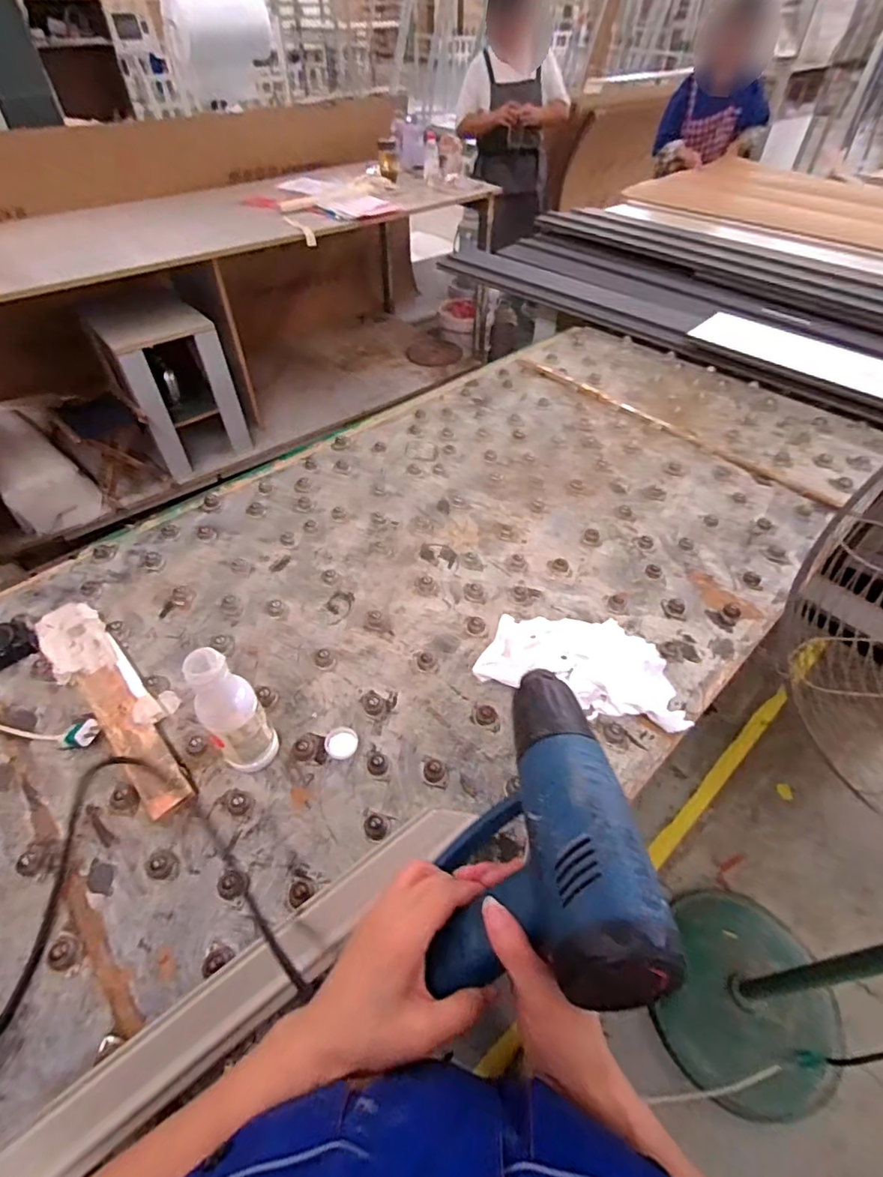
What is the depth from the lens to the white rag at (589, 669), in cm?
72.3
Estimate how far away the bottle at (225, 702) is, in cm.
58.6
